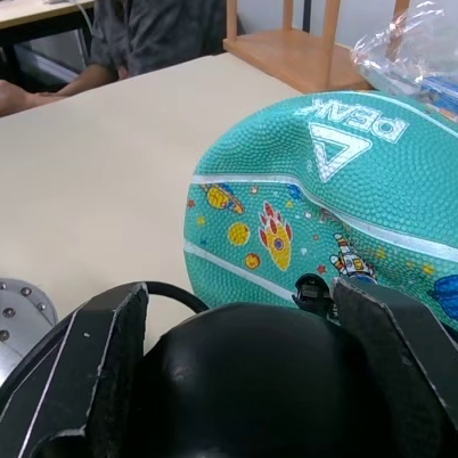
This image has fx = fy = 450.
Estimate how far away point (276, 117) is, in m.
0.21
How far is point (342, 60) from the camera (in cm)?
66.1
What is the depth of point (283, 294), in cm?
22.5
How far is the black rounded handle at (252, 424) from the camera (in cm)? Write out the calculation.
True size ~ 4.2 cm
Endpoints: (130, 424), (385, 424)
Size in pixels = 385 - 130 = 255 px
Depth = focal length * true size / size in pixels = 450 * 4.2 / 255 = 7.4 cm
